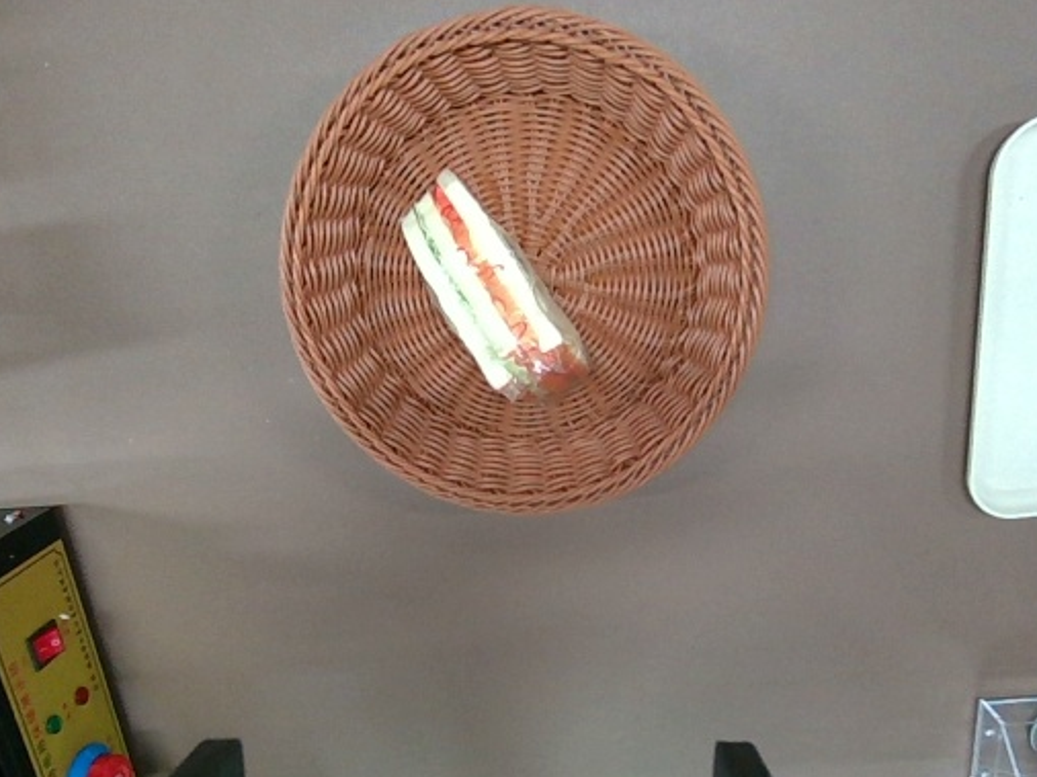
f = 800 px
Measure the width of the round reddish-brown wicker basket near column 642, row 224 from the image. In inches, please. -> Around 11.4 inches.
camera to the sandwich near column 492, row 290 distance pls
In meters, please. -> Around 0.435 meters.
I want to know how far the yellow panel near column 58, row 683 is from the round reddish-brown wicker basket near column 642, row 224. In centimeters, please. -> Around 51.9 centimeters.
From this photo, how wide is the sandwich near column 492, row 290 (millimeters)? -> Around 53 millimeters.
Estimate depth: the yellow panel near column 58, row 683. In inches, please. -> Around 22.5 inches.
